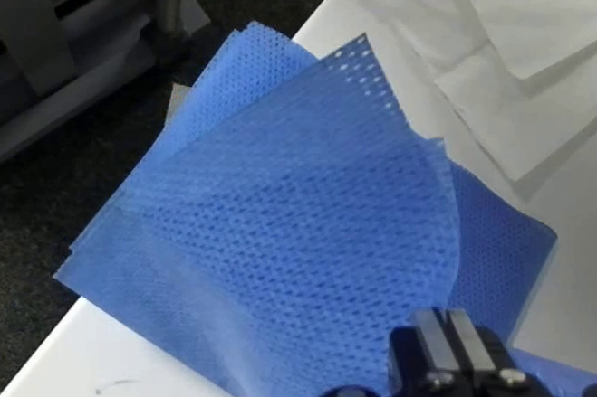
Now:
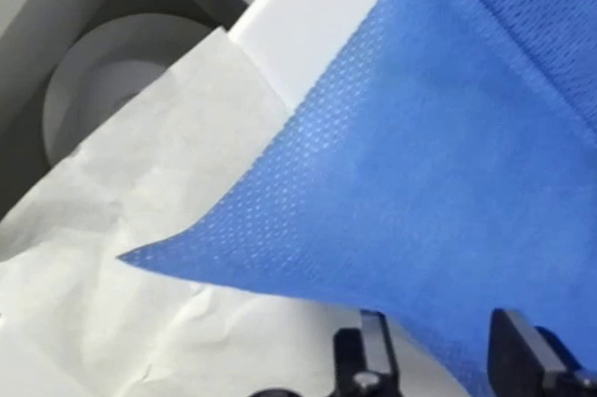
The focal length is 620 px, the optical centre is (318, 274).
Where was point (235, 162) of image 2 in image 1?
out of view
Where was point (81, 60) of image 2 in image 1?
out of view
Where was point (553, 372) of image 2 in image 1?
on the gripper
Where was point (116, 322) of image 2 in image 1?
out of view
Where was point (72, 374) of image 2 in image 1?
out of view
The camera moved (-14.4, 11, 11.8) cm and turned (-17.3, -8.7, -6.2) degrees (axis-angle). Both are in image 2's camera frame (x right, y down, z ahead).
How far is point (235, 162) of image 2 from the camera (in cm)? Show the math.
In image 1: out of view, so can't triangulate
Estimated depth ≈ 25.7 cm
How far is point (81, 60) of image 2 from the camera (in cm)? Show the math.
In image 1: out of view, so can't triangulate
Estimated depth ≈ 42.0 cm
